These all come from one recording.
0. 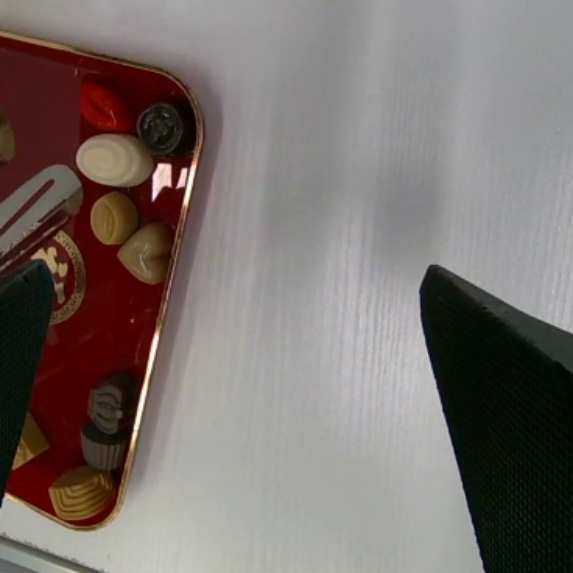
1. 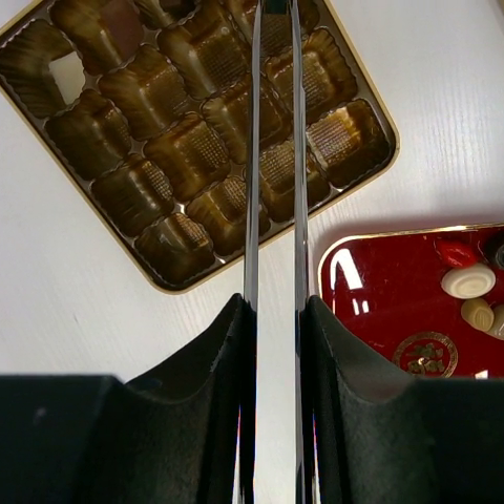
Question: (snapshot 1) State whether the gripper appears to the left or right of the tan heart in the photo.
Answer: left

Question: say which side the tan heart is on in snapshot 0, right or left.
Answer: left

